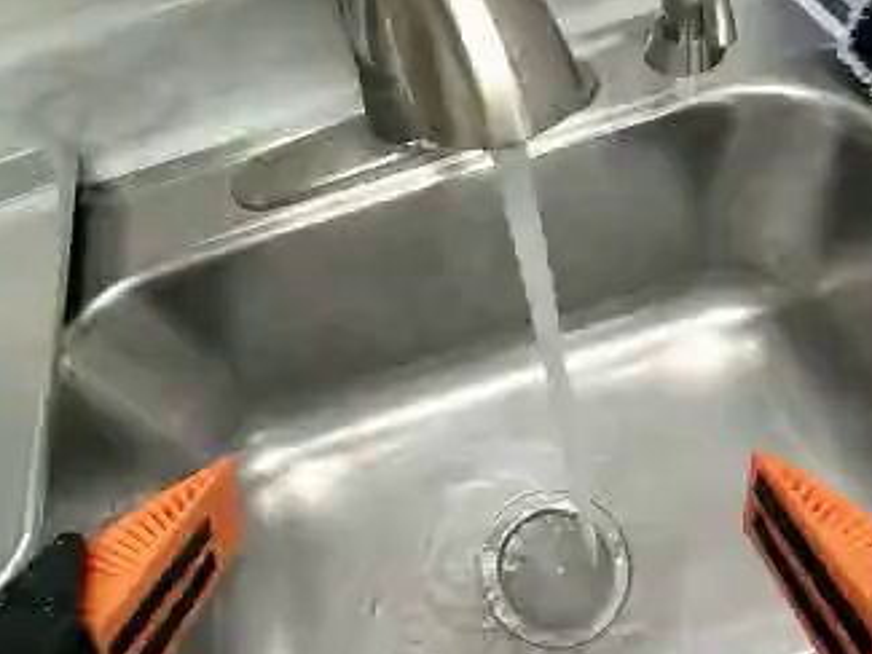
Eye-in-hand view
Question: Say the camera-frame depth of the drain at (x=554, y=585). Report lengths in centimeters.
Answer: Approximately 47.7 cm

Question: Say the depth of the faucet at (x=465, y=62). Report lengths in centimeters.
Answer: Approximately 17.8 cm

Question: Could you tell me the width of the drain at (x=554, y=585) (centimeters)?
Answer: Approximately 11.1 cm

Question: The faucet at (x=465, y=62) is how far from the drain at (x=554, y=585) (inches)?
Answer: Approximately 16.0 in

